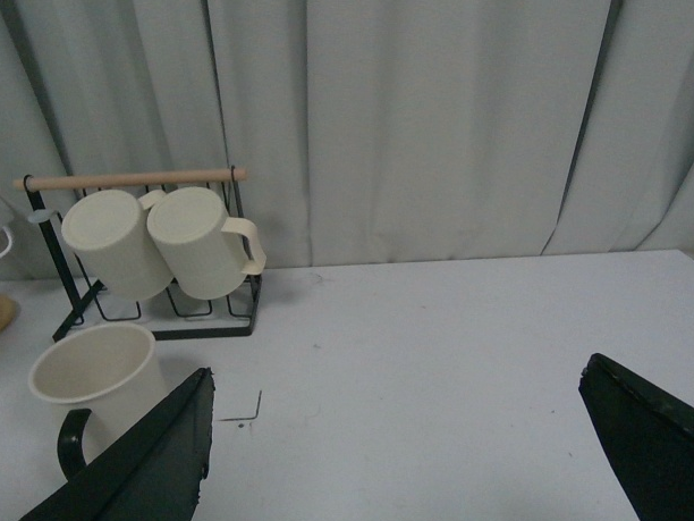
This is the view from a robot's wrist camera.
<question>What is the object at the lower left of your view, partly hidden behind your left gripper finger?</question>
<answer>A mug</answer>
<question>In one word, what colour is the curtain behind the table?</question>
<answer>Grey</answer>
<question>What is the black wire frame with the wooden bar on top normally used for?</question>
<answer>Holding or drying mugs</answer>
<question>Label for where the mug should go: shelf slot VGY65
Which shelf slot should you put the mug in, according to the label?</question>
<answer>VGY65</answer>
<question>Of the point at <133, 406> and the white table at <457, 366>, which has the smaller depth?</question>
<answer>point at <133, 406></answer>
